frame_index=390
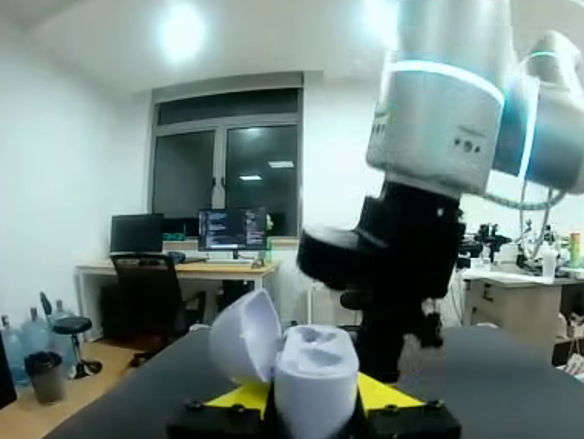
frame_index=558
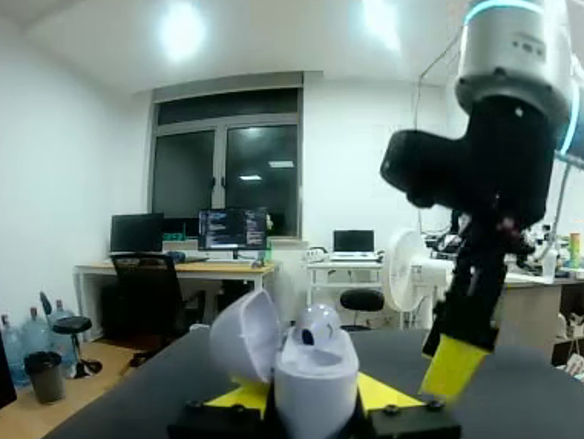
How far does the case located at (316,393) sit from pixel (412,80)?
3.35m
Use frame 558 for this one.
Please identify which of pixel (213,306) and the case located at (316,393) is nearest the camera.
The case located at (316,393)
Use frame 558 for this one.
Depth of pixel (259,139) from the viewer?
3.08m
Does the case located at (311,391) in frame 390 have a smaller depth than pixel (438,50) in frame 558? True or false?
True
